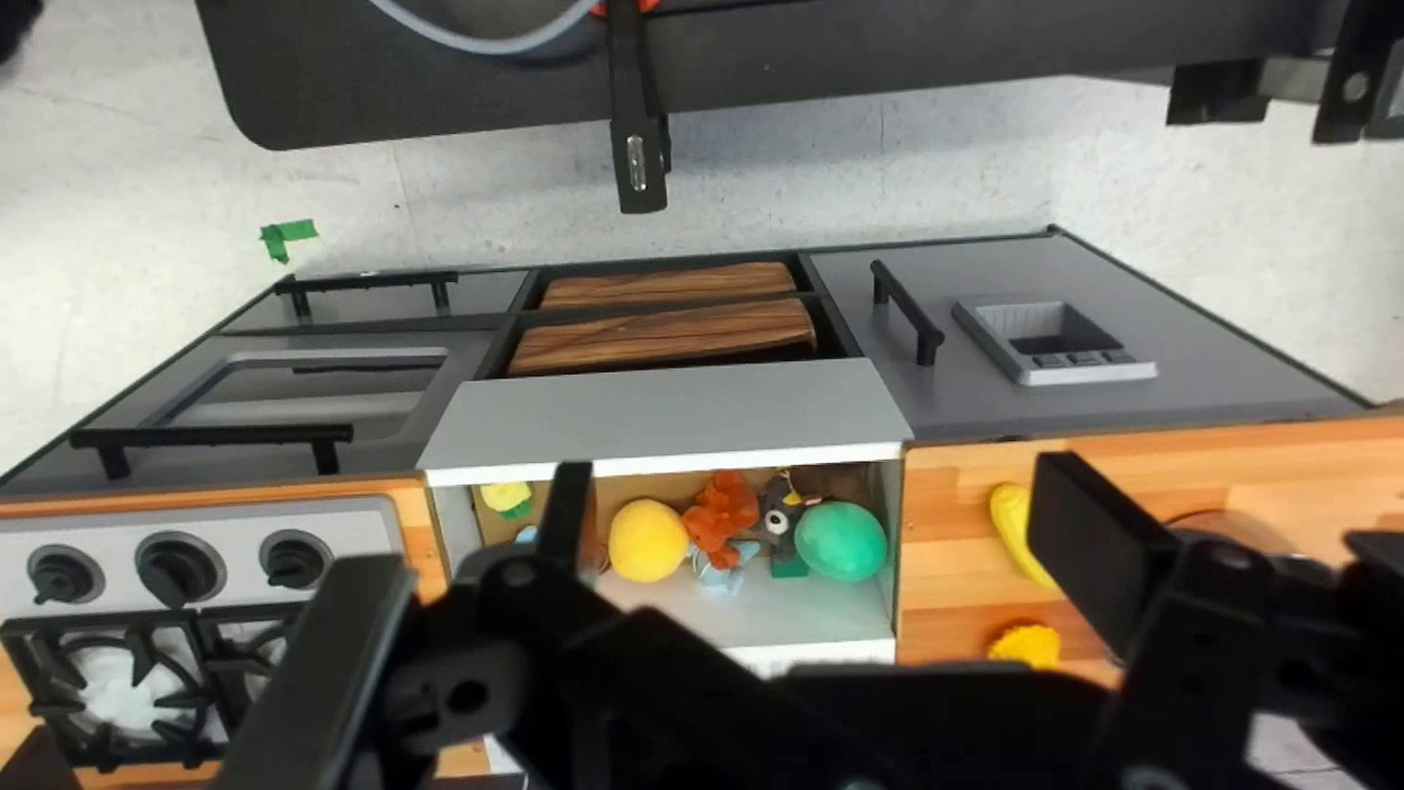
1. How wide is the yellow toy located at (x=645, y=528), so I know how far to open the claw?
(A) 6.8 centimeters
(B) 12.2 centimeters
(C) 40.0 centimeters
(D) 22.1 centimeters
(A) 6.8 centimeters
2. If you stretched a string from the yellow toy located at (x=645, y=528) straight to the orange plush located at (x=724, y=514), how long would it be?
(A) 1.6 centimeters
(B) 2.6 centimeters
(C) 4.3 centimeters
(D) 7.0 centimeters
(D) 7.0 centimeters
